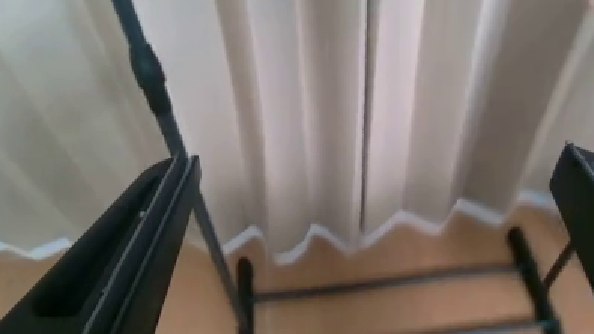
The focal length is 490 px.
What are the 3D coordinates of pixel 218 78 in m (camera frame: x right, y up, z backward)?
(-0.142, 0.161, -0.928)

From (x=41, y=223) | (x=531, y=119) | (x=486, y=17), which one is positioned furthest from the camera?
(x=41, y=223)

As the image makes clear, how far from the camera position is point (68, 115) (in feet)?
3.24

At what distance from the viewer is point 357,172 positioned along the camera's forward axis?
43.87 inches

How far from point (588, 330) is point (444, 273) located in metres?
0.39

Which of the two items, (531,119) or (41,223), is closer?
(531,119)

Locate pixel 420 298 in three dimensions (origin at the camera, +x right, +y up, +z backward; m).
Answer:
(0.329, -0.351, -1.271)

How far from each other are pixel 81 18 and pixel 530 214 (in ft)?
4.11

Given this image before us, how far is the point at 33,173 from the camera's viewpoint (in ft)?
3.81

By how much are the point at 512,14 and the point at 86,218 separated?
44.32 inches

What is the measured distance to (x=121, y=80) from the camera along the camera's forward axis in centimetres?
96.2

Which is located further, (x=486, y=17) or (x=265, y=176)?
(x=265, y=176)

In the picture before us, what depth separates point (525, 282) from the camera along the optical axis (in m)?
1.26

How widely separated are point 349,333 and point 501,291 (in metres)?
0.42

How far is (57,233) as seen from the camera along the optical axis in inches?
54.01

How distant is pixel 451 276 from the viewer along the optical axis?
1293 millimetres

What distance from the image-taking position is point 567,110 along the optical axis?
3.728 ft

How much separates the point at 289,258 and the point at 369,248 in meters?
0.23

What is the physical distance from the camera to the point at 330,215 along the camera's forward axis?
1.33m

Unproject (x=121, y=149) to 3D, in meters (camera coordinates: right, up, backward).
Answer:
(-0.383, 0.037, -1.113)

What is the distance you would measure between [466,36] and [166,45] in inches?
21.00

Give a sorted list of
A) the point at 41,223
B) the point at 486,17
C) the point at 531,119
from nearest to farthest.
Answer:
1. the point at 486,17
2. the point at 531,119
3. the point at 41,223

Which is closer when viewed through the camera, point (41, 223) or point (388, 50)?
point (388, 50)
